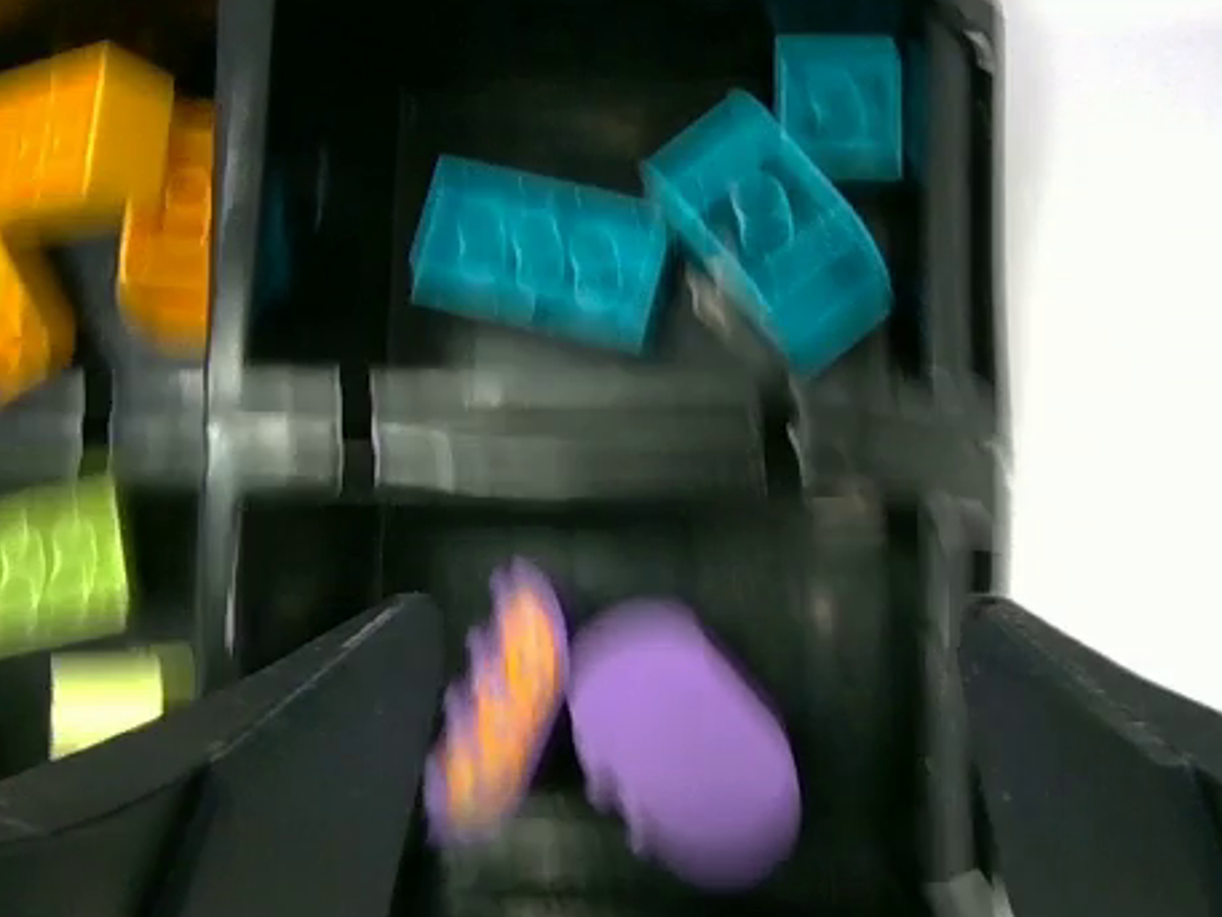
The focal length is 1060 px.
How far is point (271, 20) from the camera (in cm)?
23.5
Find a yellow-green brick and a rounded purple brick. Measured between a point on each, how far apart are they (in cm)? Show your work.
Yellow-green brick: pixel (41, 549), depth ≈ 29.2 cm
Rounded purple brick: pixel (683, 749), depth ≈ 25.5 cm
Gap across the image ≈ 18.6 cm
Depth gap = 29.2 − 25.5 = 3.7 cm
Straight-line distance = √(gap across the image² + depth gap²) = √(18.6² + 3.7²) = 19.0 cm
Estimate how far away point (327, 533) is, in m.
0.27
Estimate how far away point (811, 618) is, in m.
0.29
